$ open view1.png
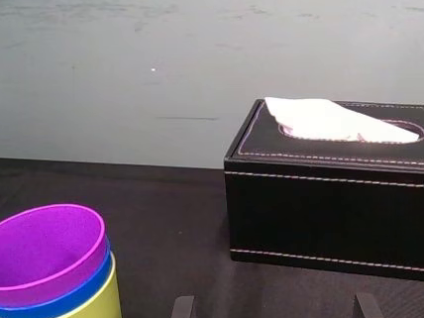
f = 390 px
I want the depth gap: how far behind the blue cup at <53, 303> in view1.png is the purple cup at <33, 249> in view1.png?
4.8cm

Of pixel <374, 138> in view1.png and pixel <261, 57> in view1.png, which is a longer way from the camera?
pixel <261, 57> in view1.png

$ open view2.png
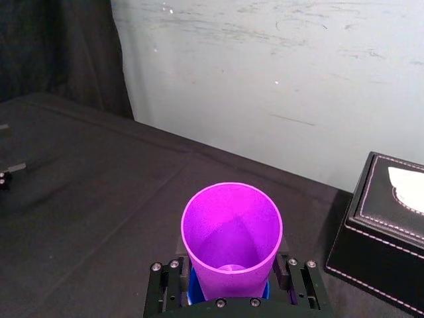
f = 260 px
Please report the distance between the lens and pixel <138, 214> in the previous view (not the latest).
39.3cm

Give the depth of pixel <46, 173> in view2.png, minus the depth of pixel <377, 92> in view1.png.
-15.5cm

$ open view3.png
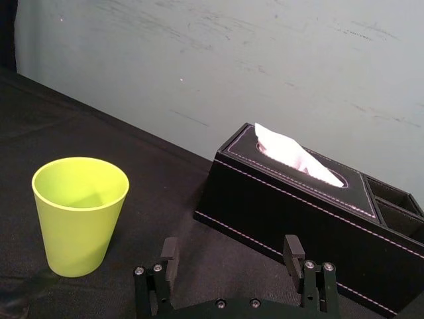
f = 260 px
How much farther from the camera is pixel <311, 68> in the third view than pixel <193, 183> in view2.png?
14.3cm

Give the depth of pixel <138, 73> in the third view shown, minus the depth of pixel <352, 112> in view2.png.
14.4cm

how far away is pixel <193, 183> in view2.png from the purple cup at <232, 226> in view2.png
24.3cm

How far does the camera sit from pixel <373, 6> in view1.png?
55.8cm

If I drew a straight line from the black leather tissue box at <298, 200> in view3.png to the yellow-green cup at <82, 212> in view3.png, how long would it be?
19.2cm

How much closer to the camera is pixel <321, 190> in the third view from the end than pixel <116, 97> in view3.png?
50.9cm

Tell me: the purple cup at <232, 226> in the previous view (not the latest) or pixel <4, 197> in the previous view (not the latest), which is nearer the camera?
the purple cup at <232, 226> in the previous view (not the latest)

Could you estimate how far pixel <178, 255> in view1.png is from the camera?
33.4cm

